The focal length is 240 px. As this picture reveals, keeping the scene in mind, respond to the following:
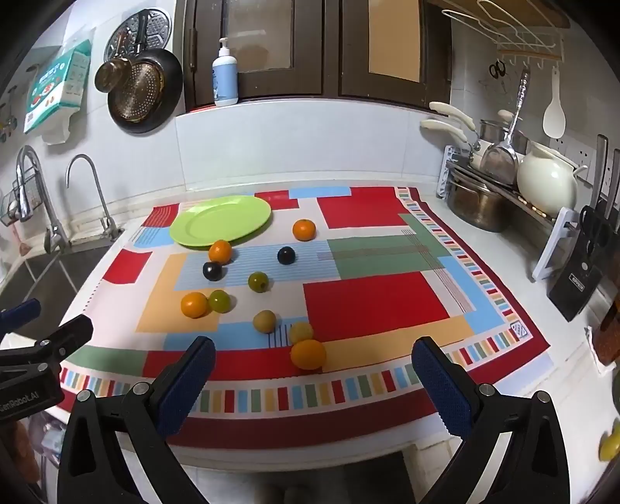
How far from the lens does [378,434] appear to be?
0.171m

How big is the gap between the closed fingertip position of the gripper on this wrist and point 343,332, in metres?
0.148

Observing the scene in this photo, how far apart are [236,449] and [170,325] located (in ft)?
0.595

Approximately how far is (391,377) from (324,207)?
15.94 inches

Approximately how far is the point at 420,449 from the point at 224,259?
0.355 m

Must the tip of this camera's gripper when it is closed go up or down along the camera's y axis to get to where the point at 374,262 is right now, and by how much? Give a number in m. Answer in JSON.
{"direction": "up", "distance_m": 0.044}

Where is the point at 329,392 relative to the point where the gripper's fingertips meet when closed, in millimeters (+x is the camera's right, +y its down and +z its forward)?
(14, 86, 80)

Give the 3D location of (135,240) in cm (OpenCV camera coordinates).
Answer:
(-38.9, -5.7, 41.4)

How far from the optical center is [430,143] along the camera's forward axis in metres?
0.547

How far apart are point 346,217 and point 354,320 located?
10.77 inches

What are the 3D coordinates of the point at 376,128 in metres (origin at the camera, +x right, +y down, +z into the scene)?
(0.157, -0.348, 0.514)

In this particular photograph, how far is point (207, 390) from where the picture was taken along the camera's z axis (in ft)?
0.664

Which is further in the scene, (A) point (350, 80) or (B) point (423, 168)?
(B) point (423, 168)

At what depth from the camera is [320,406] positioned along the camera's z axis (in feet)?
0.647

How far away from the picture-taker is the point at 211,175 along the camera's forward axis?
0.535m

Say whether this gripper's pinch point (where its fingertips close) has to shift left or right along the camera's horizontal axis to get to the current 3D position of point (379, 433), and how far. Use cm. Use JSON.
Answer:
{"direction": "right", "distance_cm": 5.8}

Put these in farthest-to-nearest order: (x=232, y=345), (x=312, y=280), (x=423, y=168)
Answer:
(x=423, y=168)
(x=312, y=280)
(x=232, y=345)

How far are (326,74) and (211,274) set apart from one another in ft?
1.811

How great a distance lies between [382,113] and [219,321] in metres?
0.575

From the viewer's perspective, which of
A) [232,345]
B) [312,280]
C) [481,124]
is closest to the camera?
[232,345]

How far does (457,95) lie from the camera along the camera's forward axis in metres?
0.475

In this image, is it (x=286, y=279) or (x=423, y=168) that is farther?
(x=423, y=168)

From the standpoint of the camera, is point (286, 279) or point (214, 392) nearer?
point (214, 392)

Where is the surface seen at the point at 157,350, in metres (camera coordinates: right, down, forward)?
(-0.190, 0.102, 0.232)

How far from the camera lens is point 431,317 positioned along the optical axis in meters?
0.282

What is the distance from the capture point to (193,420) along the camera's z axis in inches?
6.83

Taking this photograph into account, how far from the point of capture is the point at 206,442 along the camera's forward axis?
158 mm
